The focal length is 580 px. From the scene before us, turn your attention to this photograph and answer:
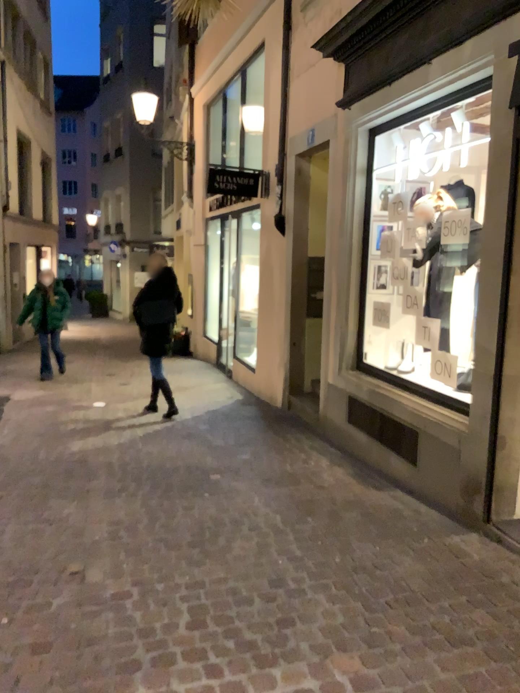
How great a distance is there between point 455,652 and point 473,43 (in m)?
3.01

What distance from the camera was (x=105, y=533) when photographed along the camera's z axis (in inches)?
127

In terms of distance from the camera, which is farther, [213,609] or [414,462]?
[414,462]

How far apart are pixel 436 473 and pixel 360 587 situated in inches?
47.9

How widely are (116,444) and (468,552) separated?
3.07 m

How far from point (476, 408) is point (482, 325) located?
0.47 metres

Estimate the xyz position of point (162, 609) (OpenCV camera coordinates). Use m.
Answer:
(-0.41, 1.15, 2.47)

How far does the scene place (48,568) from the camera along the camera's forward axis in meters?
2.80

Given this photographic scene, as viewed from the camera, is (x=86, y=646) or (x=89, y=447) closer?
(x=86, y=646)

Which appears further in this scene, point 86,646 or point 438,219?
point 438,219

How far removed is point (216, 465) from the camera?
4.43m

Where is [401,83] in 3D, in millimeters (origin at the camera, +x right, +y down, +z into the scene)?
(948, -1704, 3871)

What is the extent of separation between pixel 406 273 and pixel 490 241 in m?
1.44

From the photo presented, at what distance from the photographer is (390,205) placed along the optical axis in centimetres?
446

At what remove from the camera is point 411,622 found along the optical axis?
7.71 feet

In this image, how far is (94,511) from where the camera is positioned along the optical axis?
3.52 m

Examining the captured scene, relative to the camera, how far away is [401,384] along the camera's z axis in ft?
14.5

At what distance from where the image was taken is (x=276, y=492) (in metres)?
3.86

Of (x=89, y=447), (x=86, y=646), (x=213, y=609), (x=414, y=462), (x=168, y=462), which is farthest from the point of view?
(x=89, y=447)

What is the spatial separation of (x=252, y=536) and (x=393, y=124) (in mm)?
3092

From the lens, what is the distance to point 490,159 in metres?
3.03

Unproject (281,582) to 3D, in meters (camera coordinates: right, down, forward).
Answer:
(0.11, 1.12, 2.68)

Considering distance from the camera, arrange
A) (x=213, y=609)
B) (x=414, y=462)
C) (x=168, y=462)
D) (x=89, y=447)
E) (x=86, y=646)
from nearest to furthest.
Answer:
(x=86, y=646) → (x=213, y=609) → (x=414, y=462) → (x=168, y=462) → (x=89, y=447)
